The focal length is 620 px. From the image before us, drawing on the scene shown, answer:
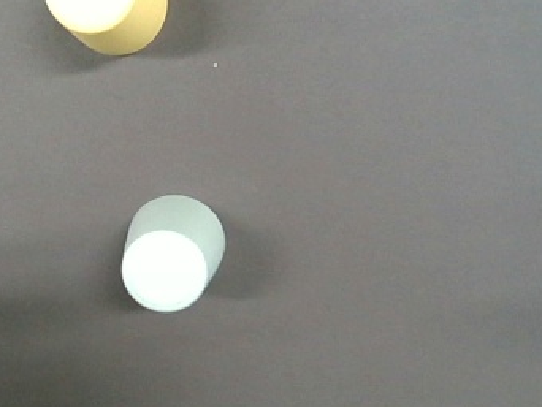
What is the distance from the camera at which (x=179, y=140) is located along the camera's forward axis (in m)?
0.464

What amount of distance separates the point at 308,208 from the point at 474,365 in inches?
7.56

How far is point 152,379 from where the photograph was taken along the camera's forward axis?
500mm

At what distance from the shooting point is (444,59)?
18.41 inches

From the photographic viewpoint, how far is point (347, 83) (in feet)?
1.528

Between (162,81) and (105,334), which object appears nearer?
(162,81)

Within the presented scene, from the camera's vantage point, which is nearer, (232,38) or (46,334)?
(232,38)

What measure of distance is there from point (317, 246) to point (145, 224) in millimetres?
141

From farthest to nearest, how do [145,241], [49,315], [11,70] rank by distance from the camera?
[49,315] → [11,70] → [145,241]

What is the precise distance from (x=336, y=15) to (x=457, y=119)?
118 mm

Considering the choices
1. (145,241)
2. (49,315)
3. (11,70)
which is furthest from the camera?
(49,315)

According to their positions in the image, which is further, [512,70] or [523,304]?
[523,304]

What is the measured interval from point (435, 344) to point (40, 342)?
0.325 m

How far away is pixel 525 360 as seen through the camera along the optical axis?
1.703ft

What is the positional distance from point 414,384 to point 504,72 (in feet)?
0.832

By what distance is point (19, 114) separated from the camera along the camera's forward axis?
0.451 m

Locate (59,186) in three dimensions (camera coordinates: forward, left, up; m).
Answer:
(0.464, 0.165, 0.014)

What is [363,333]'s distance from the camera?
505mm

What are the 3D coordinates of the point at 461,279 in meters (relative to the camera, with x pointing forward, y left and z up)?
(0.502, -0.149, -0.061)

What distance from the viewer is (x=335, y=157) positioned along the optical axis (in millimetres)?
476

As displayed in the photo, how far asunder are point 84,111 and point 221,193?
12.1 centimetres

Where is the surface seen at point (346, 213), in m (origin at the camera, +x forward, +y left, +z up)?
(0.485, -0.057, -0.008)

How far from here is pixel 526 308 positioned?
20.10 inches
